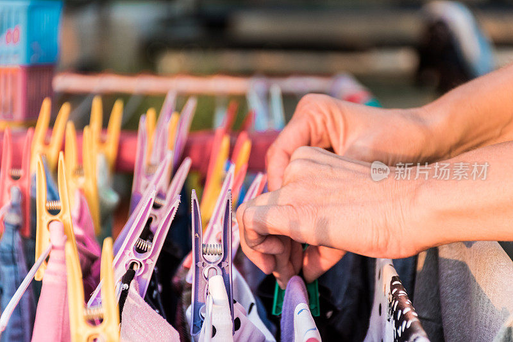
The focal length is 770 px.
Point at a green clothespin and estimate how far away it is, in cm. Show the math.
Location: (311, 297)
Endpoints: (272, 301), (318, 294)
Apparent span = sqrt((318 - 272)^2 + (301 - 294)^2) = 47 px
True span: about 2.8 cm
Distance = focal length * true span / apparent span = 770 * 2.8 / 47 = 45.9 cm
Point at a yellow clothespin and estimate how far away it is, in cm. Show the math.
Location: (52, 206)
Endpoints: (40, 280), (61, 151)
Apparent span = sqrt((61 - 40)^2 + (280 - 151)^2) = 131 px
True span: about 7.1 cm
Distance = focal length * true span / apparent span = 770 * 7.1 / 131 = 41.7 cm
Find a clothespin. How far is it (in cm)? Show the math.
Location: (147, 229)
Endpoints: (92, 305), (188, 158)
Apparent span = sqrt((188 - 92)^2 + (305 - 158)^2) = 176 px
True span: about 9.5 cm
Distance = focal length * true span / apparent span = 770 * 9.5 / 176 = 41.6 cm
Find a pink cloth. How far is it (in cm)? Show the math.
Location: (54, 294)
Endpoints: (50, 341), (59, 222)
Apparent span = sqrt((59 - 50)^2 + (341 - 222)^2) = 119 px
True span: about 6.2 cm
Distance = focal length * true span / apparent span = 770 * 6.2 / 119 = 40.1 cm
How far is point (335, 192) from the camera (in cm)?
40.1
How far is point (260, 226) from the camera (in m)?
0.412
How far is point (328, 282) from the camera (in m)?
0.482
